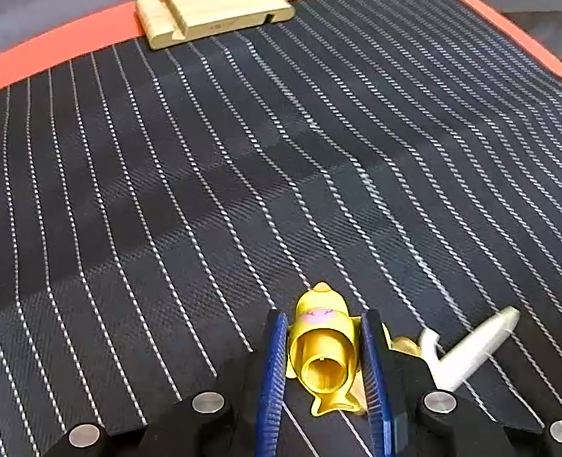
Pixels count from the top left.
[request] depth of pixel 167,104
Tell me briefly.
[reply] Its depth is about 11 inches.
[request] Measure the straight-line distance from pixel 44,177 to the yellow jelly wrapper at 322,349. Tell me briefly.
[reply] Close to 8 inches.
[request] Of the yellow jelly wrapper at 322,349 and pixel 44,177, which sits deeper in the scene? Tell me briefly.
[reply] It's pixel 44,177.
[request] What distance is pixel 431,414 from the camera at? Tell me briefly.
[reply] It's roughly 3 inches from the lens.
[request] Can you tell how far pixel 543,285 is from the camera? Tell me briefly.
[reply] Around 8 inches.
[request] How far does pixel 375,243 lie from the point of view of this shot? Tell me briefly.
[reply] Estimated at 8 inches.
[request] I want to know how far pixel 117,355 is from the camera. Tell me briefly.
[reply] 7 inches from the camera.
